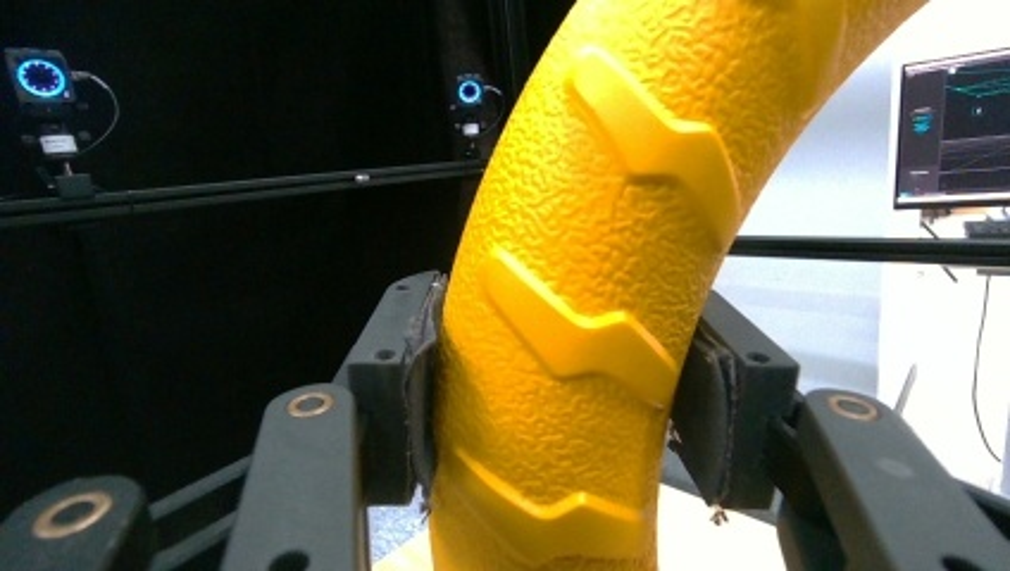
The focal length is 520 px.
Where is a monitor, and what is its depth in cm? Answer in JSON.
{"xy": [951, 127], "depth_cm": 126.4}
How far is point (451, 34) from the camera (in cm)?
138.9
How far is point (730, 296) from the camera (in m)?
1.749
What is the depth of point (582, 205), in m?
0.067
